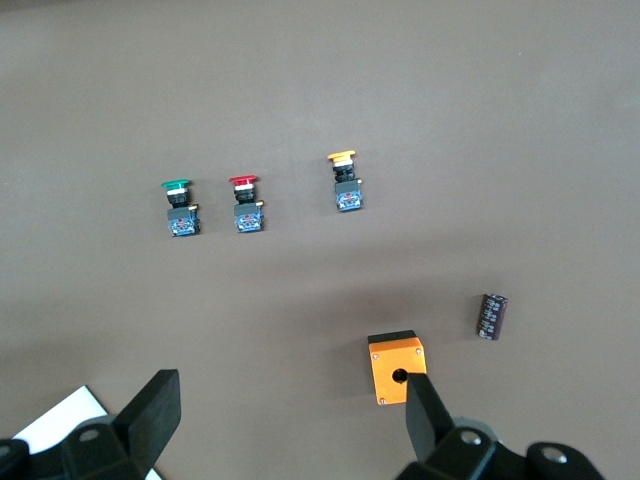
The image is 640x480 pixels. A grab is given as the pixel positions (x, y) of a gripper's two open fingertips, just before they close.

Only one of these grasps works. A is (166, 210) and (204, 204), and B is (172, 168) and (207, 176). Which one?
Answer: A

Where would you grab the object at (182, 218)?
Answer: [[180, 177], [189, 237]]

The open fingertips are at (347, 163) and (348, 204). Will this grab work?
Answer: No

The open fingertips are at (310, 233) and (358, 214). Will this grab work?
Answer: No

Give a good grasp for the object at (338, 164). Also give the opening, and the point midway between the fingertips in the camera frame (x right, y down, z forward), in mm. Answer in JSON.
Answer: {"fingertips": [[328, 184], [366, 177]], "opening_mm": 55, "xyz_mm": [35, -85, 548]}

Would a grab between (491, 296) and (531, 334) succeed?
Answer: No

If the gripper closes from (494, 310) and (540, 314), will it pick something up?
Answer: No

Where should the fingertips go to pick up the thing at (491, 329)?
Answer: [[480, 342], [499, 286]]

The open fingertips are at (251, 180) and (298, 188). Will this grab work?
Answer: No

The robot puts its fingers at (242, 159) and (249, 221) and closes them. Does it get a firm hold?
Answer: No

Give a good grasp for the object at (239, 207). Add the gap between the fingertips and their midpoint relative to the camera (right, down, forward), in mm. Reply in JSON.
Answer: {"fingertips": [[231, 205], [270, 201]], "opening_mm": 57, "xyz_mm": [-104, -55, 558]}

